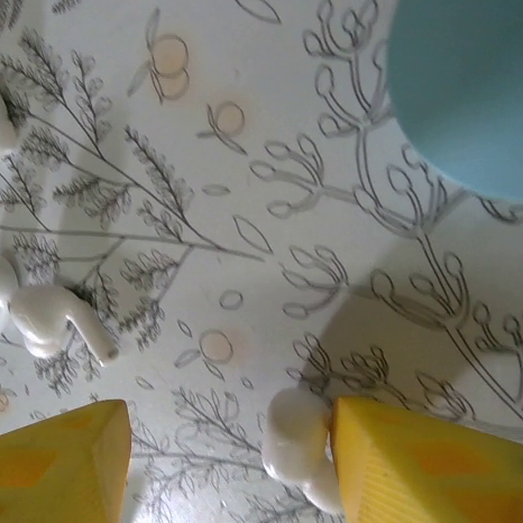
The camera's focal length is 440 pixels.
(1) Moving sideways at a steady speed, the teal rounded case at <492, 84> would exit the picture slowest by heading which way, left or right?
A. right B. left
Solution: B
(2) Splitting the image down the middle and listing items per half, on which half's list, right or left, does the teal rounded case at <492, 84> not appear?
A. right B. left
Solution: B
